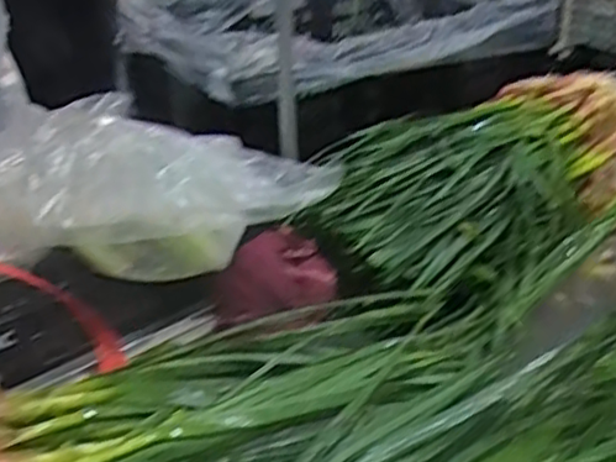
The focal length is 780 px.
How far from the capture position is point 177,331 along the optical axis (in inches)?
36.30

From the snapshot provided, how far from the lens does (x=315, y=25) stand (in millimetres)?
1529

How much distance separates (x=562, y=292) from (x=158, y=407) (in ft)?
1.80

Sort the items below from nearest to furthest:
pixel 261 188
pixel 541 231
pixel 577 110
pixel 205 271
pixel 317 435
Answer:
pixel 317 435
pixel 261 188
pixel 205 271
pixel 541 231
pixel 577 110

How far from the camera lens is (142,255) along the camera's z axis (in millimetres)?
827

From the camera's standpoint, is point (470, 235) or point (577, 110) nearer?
point (470, 235)

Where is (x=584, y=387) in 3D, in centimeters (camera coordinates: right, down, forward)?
(28.4, 16.0, 80.2)

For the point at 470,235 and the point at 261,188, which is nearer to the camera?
the point at 261,188

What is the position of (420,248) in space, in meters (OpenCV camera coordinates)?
(0.129, 0.021, 0.892)

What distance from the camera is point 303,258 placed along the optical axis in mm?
944

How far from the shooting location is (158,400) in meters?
0.68

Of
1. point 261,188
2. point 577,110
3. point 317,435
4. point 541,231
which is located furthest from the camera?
point 577,110

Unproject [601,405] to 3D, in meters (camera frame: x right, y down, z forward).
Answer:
(0.296, 0.176, 0.787)

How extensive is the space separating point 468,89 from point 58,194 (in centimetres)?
70.6

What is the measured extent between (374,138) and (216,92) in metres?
0.22

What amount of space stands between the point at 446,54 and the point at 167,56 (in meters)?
0.42

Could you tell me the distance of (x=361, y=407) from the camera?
2.265ft

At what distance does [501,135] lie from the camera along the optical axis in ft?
3.32

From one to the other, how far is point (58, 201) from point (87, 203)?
3.0 cm

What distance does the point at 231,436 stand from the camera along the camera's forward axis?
0.65 m

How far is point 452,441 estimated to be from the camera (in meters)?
0.67

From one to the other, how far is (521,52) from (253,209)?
2.237 ft

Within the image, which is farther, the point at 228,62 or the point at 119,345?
the point at 228,62
